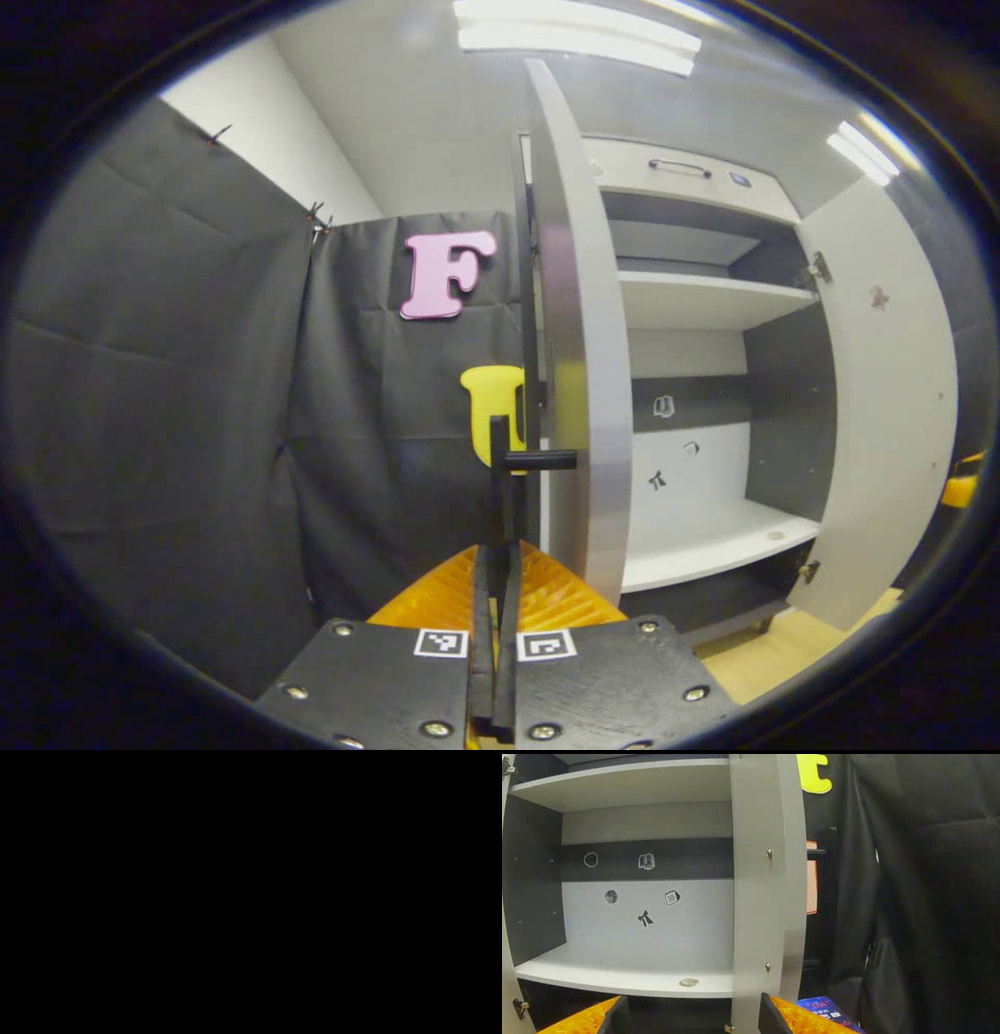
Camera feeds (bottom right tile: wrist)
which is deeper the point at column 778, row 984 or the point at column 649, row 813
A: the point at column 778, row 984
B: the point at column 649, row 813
B
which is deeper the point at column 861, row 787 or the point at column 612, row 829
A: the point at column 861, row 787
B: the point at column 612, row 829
A
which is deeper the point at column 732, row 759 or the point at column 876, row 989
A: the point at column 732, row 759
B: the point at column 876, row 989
B
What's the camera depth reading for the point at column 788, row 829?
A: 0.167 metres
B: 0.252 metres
A
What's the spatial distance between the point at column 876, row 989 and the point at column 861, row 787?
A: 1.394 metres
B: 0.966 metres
B
